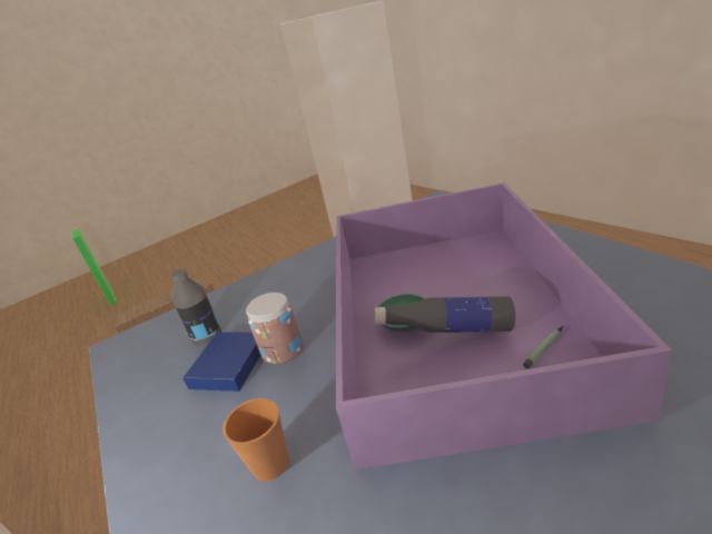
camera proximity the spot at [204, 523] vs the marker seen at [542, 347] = the spot at [204, 523]
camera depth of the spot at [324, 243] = 124 cm
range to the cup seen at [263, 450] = 58 cm
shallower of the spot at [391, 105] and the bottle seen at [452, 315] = the bottle seen at [452, 315]
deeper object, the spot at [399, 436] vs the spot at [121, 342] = the spot at [121, 342]
